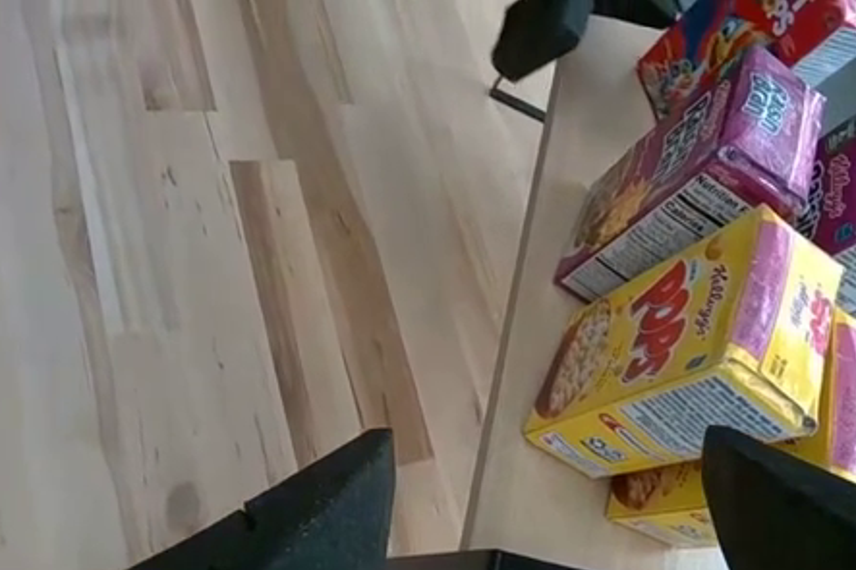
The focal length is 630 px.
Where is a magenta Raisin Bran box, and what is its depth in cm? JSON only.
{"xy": [723, 159], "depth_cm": 22.5}
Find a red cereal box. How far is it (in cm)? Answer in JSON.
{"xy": [818, 31], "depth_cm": 30.4}
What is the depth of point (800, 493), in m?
0.08
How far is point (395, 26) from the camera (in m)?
0.53
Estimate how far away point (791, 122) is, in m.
0.24
